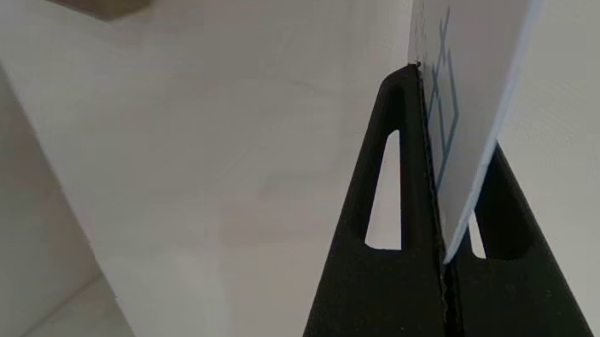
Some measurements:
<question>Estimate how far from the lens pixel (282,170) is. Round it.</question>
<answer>26 cm</answer>
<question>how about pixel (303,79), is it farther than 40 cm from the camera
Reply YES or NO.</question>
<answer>NO</answer>
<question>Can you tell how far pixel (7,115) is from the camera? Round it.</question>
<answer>73 cm</answer>
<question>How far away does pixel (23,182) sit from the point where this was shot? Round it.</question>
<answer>82 cm</answer>
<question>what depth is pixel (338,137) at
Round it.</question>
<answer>22 cm</answer>
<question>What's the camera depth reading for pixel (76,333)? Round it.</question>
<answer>101 cm</answer>
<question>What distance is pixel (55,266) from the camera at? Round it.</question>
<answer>97 cm</answer>
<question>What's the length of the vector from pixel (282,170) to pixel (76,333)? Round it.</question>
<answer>88 cm</answer>
